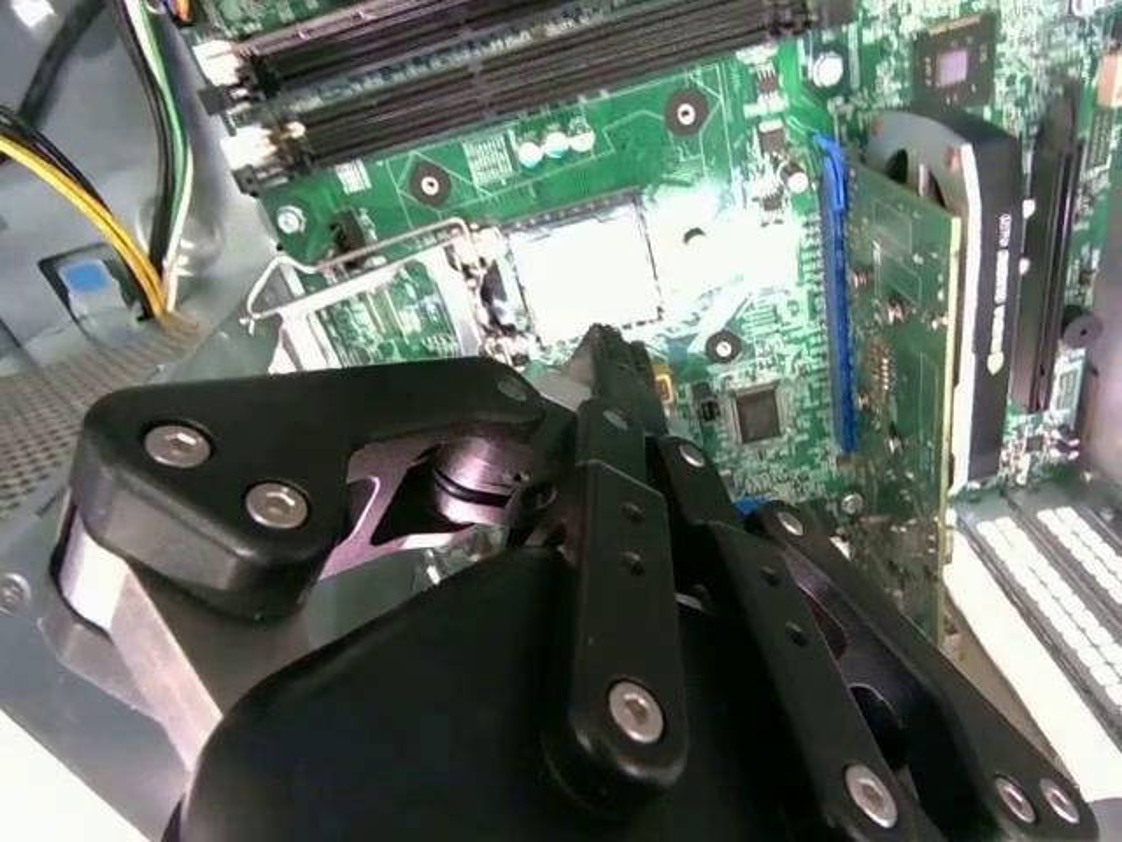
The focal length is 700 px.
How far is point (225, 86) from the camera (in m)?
0.170
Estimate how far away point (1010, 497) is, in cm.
26.2
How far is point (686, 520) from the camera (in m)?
0.108
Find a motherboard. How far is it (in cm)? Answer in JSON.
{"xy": [835, 202], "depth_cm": 19.0}
